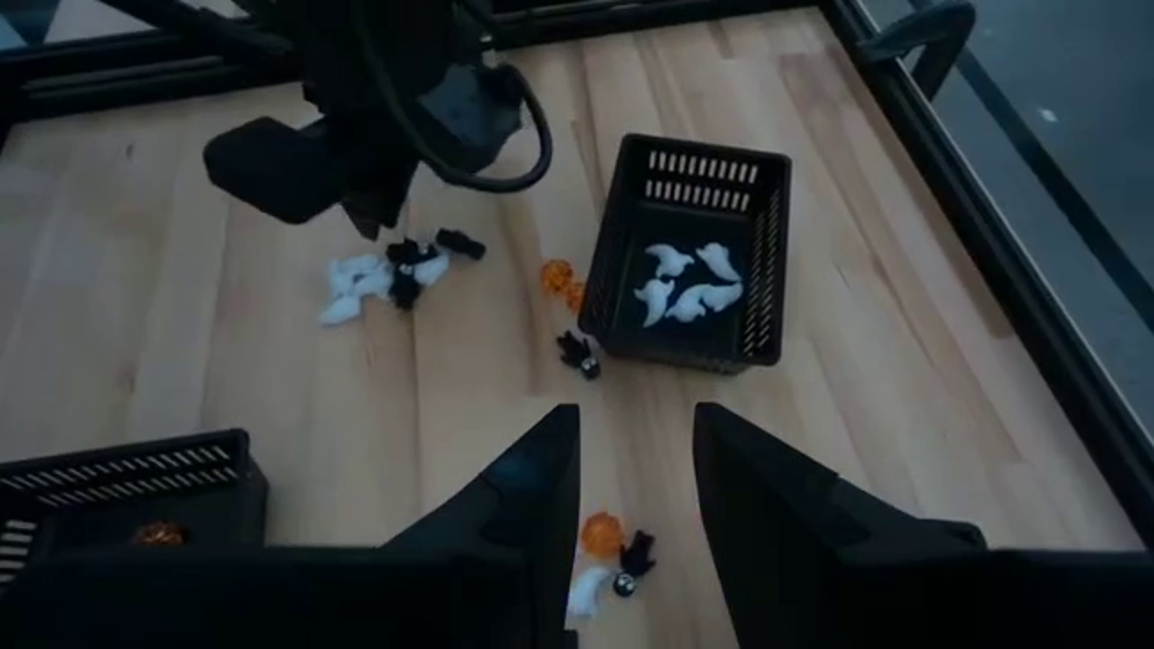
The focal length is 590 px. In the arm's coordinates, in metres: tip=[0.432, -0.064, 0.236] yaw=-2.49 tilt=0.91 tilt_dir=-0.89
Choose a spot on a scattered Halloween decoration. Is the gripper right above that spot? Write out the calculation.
Scattered Halloween decoration: at (579, 357)
Spot straight below the gripper: (614, 595)
Offset right in the image ≈ -0.018 m
Offset up in the image ≈ 0.136 m
Image right, in the arm's axes = (cos(yaw), sin(yaw)) = (cos(-2.49), sin(-2.49)) = (-0.795, -0.606)
Image up, in the arm's axes = (-sin(yaw), cos(yaw)) = (0.606, -0.795)
Move = offset right · image right + offset up · image up = -0.018 · (-0.795, -0.606) + 0.136 · (0.606, -0.795) = (0.097, -0.097) m
Goal = tip + move = (0.432, -0.064) + (0.097, -0.097) = (0.529, -0.161) m
Length of the move = √(0.097² + (-0.097)²) = 0.137 m
Lined up (within 0.02 m)? 0.137 ≥ 0.02, so no
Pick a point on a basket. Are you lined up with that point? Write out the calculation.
Basket: at (698, 195)
Spot straight below the gripper: (614, 595)
Offset right in the image ≈ 0.068 m
Offset up in the image ≈ 0.260 m
Image right, in the arm's axes = (cos(yaw), sin(yaw)) = (cos(-2.49), sin(-2.49)) = (-0.795, -0.606)
Image up, in the arm's axes = (-sin(yaw), cos(yaw)) = (0.606, -0.795)
Move = offset right · image right + offset up · image up = 0.068 · (-0.795, -0.606) + 0.260 · (0.606, -0.795) = (0.104, -0.248) m
Goal = tip + move = (0.432, -0.064) + (0.104, -0.248) = (0.536, -0.312) m
Length of the move = √(0.104² + (-0.248)²) = 0.269 m
Lined up (within 0.02 m)? 0.269 ≥ 0.02, so no
